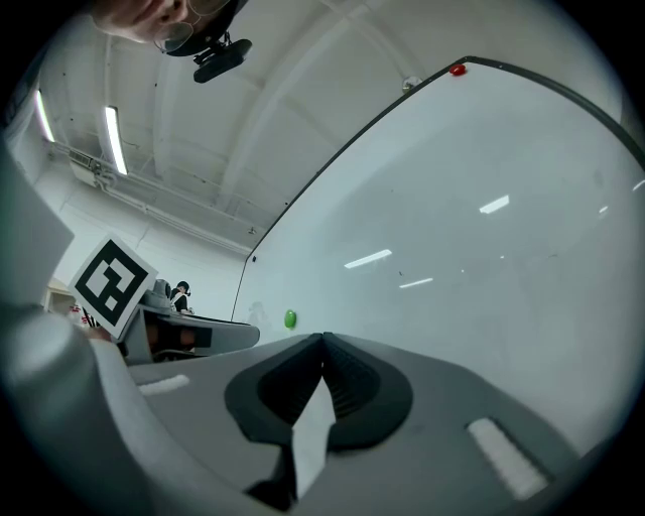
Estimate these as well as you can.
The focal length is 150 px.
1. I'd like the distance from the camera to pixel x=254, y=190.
Roughly 281.2cm from the viewpoint.
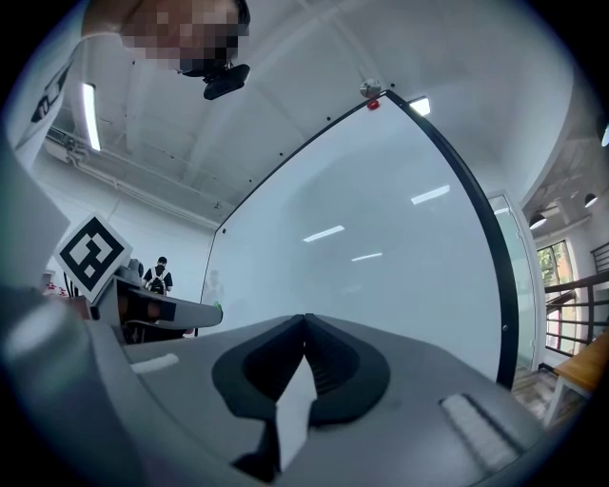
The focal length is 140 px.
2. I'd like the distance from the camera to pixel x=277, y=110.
Roughly 170.7cm from the viewpoint.
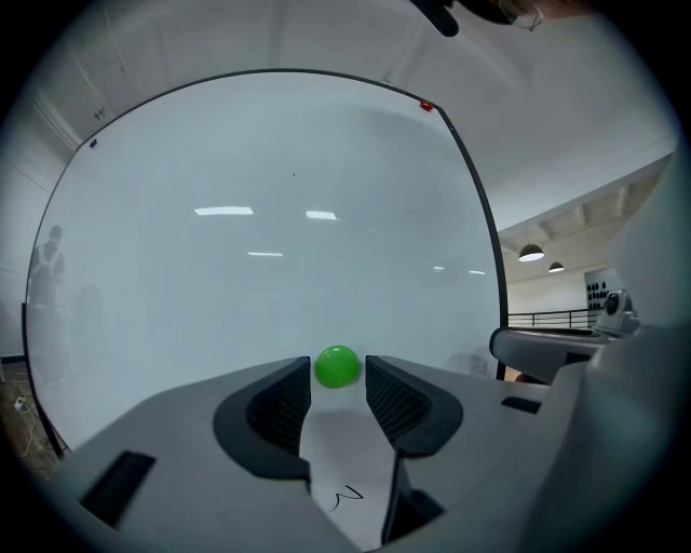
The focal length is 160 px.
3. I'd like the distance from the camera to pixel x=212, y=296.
Roughly 10.0cm from the viewpoint.
